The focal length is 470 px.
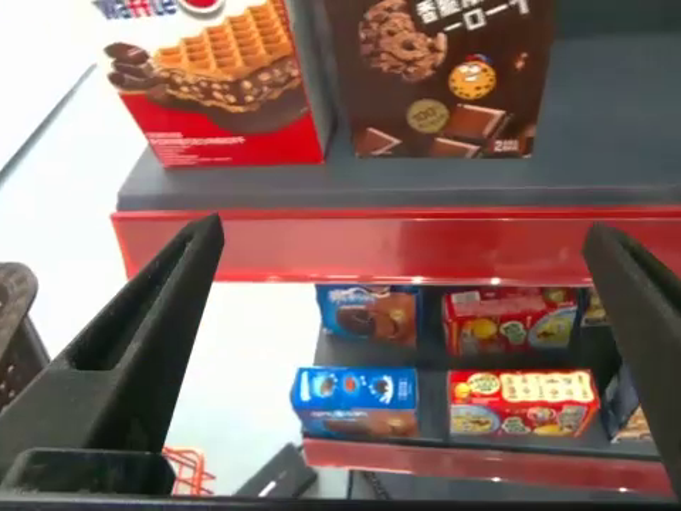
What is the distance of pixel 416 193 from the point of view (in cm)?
22.0

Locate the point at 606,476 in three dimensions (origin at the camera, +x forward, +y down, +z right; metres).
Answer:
(0.477, 0.238, 0.287)

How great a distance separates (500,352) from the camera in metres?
0.551

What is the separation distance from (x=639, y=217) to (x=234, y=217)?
0.628 ft

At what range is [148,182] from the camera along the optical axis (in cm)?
25.8

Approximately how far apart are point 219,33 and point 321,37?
6.1cm

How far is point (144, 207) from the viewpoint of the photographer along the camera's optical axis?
255 mm

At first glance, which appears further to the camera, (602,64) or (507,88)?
(602,64)

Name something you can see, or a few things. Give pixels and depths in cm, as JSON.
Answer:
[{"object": "wafer box", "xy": [219, 78], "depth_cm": 21.5}]

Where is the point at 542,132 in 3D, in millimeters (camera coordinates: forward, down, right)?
(231, -62, 103)

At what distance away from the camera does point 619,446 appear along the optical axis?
464 mm

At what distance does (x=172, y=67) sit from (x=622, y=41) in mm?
255

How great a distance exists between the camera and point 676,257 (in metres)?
0.203

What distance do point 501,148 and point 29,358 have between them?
32.3cm

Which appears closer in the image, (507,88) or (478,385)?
(507,88)

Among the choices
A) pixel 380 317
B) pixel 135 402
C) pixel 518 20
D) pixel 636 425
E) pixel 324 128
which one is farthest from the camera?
pixel 380 317

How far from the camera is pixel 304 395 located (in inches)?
19.32

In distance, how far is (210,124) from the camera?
23.6 cm
